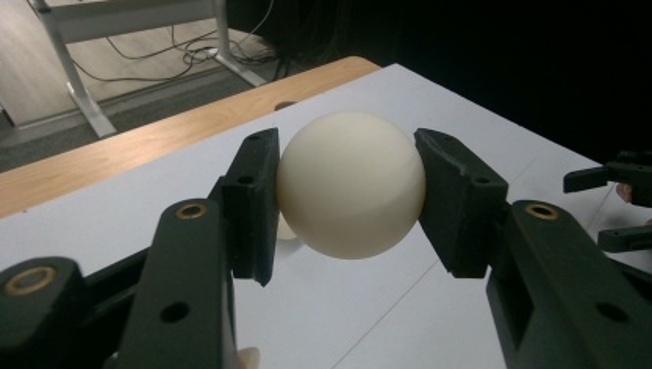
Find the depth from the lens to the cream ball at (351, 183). around 9.6cm
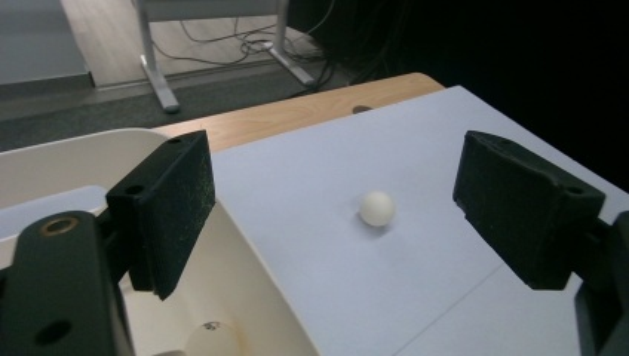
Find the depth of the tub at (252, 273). around 16.6cm
